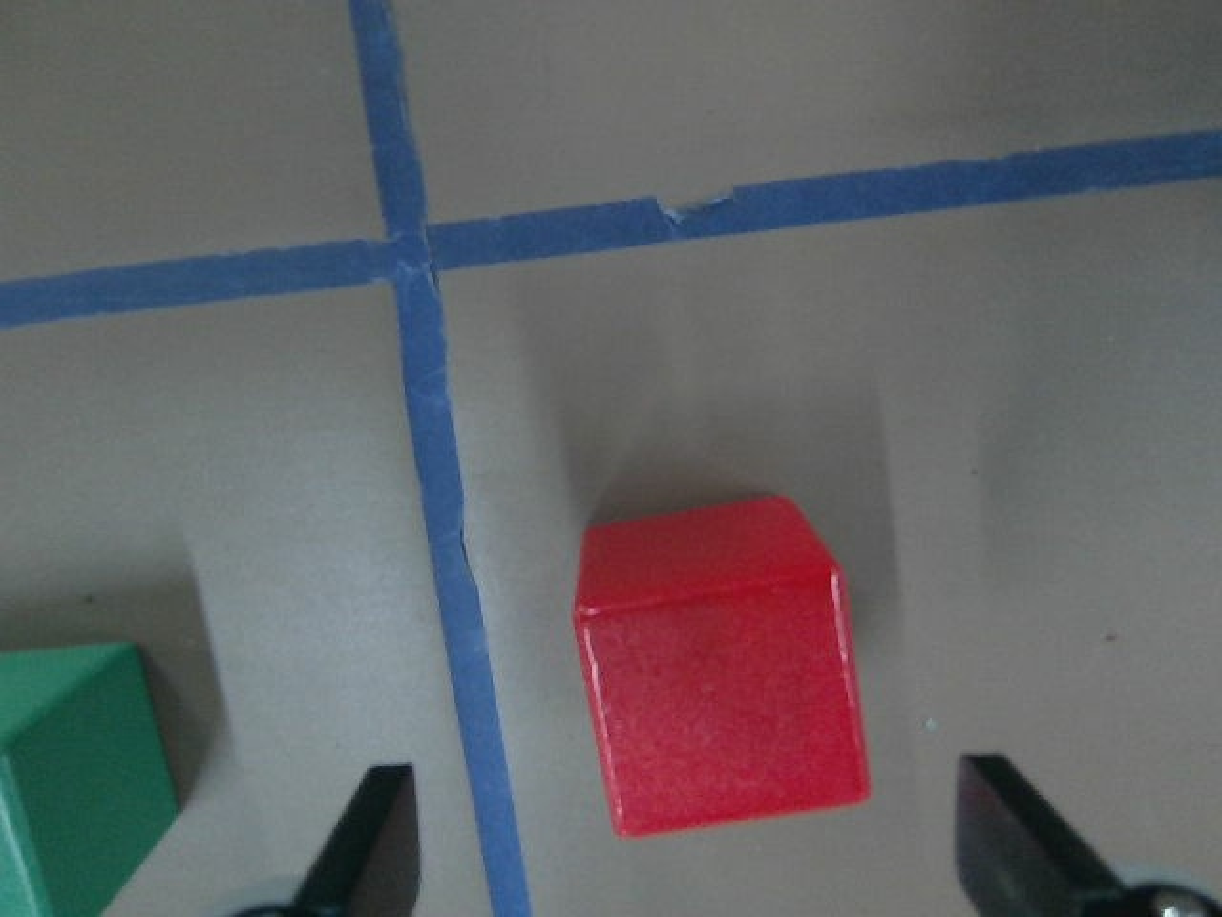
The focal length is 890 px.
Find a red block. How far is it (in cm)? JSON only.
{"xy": [711, 619], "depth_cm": 16.0}
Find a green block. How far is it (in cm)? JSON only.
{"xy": [86, 791], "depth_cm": 18.9}
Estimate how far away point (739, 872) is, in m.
0.23
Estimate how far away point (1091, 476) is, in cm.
20.3
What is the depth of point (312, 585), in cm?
21.0
